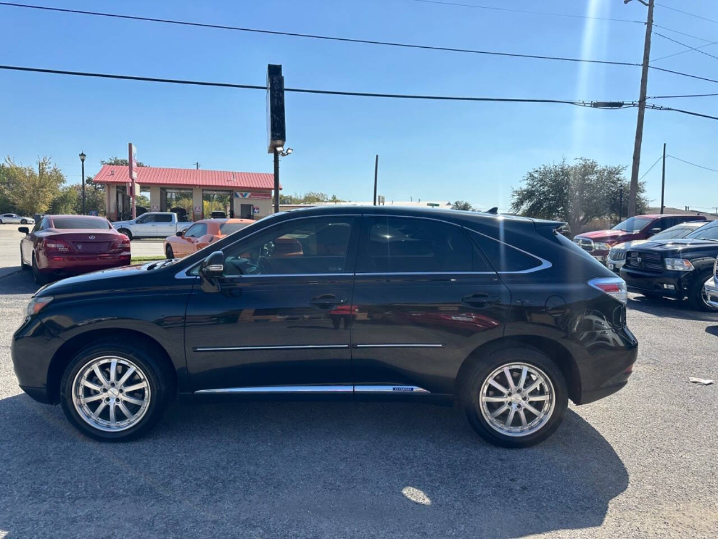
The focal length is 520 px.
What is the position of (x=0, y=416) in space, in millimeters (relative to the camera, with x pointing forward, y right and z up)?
(4227, -2937, -1207)

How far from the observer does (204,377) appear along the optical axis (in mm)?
3824

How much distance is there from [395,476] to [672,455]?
2112mm

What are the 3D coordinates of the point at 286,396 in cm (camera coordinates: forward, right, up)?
(385, -54, -94)

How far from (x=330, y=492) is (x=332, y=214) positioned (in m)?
2.01

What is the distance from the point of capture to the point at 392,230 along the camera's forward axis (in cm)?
400

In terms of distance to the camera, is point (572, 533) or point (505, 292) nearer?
point (572, 533)

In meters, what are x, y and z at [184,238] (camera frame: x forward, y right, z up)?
(13.83, -4.67, 0.84)

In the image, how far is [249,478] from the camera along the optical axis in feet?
11.1

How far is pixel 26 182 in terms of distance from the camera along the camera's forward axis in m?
55.3

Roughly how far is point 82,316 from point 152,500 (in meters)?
1.45

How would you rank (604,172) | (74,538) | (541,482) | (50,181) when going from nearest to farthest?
1. (74,538)
2. (541,482)
3. (604,172)
4. (50,181)

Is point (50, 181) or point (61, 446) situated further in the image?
point (50, 181)

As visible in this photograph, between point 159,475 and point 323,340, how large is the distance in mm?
1397

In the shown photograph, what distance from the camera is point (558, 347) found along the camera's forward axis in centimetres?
388

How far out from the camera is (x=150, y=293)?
12.4 ft

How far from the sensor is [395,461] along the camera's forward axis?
364 cm

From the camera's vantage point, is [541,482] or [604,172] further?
[604,172]

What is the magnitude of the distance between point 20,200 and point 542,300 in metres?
64.8

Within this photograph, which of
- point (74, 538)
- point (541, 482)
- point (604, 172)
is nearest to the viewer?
point (74, 538)

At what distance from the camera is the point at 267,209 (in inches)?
1679

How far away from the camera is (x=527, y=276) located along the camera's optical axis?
3.86 m

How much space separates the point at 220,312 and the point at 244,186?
3876 cm
